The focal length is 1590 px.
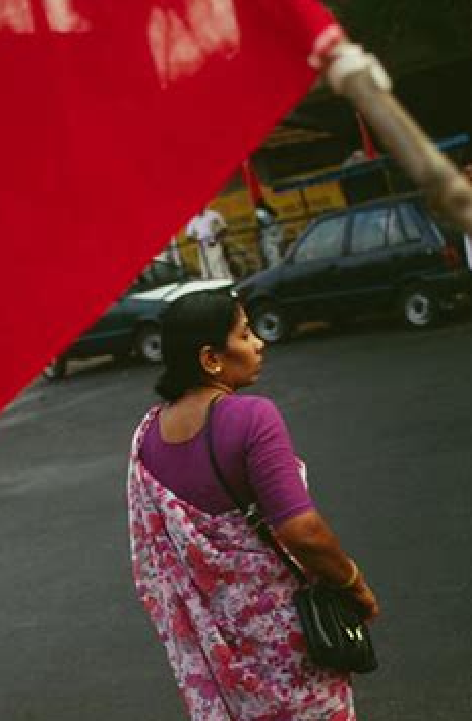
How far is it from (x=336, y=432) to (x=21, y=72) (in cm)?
932

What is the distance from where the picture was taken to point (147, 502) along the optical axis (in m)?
3.85

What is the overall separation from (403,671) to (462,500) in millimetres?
2676

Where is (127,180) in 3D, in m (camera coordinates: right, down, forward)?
(-0.17, -0.27, 2.41)

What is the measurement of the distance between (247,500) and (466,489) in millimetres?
5160

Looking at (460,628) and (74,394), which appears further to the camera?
(74,394)

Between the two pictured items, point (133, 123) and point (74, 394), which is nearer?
point (133, 123)

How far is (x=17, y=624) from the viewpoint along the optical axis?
7.78 m

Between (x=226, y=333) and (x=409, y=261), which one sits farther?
(x=409, y=261)

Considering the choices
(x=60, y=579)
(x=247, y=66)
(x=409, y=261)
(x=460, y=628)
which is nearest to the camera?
(x=247, y=66)

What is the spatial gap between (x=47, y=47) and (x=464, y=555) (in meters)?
5.36

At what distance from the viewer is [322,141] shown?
34.5 meters

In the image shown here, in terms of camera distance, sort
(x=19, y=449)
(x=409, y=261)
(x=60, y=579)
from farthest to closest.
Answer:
(x=409, y=261), (x=19, y=449), (x=60, y=579)

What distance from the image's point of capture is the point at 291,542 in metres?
3.66

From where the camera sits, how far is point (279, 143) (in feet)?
103

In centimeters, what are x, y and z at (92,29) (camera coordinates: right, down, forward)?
(-22, -50, 238)

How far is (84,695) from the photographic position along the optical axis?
6.42 metres

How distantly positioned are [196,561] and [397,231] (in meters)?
14.5

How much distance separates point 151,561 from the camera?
3.91 m

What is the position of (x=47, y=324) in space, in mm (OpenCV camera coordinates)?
(-283, -54, 2381)

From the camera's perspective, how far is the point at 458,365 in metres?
13.6

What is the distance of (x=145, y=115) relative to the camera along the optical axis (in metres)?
2.39

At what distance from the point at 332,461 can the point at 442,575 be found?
130 inches
